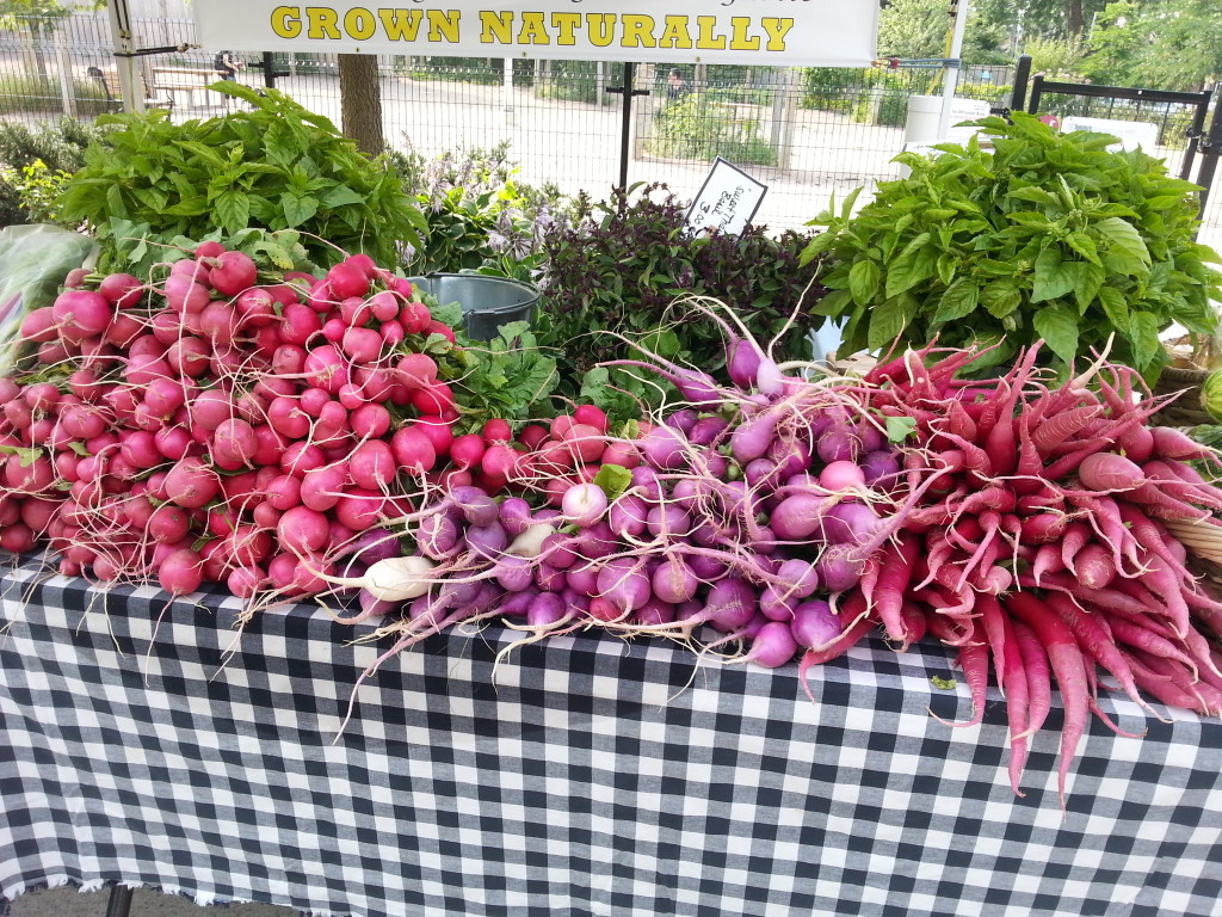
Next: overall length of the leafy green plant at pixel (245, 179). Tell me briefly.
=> Estimated 56 cm.
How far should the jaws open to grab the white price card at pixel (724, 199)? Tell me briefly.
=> Roughly 11 cm.
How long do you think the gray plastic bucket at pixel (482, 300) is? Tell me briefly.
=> 26 cm or so.
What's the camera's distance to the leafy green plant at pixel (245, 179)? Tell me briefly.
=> That's 168 cm.
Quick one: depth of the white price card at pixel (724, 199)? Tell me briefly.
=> About 192 cm.
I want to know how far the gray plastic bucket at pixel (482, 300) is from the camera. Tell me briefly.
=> That's 208 cm.
